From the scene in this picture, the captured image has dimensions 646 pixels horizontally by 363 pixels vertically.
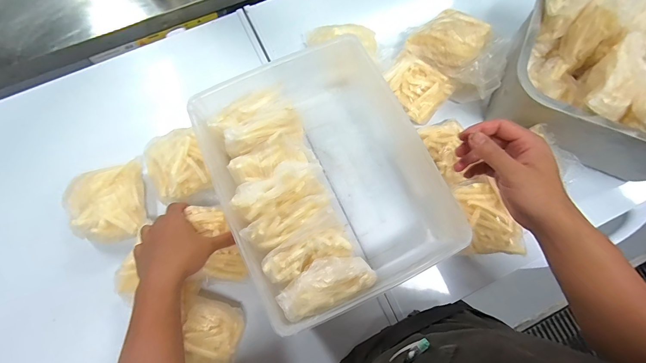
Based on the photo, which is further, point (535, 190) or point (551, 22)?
point (551, 22)

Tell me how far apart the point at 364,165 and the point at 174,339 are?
372 millimetres

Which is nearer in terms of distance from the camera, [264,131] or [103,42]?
[264,131]

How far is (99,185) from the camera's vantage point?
0.47 metres

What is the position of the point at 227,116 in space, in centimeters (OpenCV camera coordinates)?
(-14.8, -10.1, 46.0)

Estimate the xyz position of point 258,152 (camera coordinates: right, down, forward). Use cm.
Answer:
(-9.7, -4.4, 44.7)

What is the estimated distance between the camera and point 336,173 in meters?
0.53

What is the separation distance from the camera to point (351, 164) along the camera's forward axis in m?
0.54

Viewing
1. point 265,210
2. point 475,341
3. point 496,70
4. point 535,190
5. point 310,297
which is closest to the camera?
point 475,341

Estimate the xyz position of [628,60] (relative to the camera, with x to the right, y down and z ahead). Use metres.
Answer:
(0.411, -0.163, 0.400)

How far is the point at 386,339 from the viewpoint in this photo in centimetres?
41.3

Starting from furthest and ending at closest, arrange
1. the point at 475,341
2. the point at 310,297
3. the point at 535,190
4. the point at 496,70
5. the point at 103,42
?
the point at 103,42 → the point at 496,70 → the point at 310,297 → the point at 535,190 → the point at 475,341

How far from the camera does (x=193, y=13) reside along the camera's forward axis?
0.70 metres

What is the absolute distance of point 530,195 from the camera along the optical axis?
0.972ft

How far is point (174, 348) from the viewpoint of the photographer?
310 mm

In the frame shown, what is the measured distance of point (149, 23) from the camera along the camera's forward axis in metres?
0.68

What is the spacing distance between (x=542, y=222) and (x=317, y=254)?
0.843ft

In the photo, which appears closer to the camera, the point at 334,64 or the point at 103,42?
the point at 334,64

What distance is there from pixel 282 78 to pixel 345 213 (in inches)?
10.35

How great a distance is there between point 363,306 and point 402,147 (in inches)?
10.40

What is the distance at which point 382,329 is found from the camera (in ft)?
1.54

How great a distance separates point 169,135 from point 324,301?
37.5cm

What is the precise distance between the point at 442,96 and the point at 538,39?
160mm
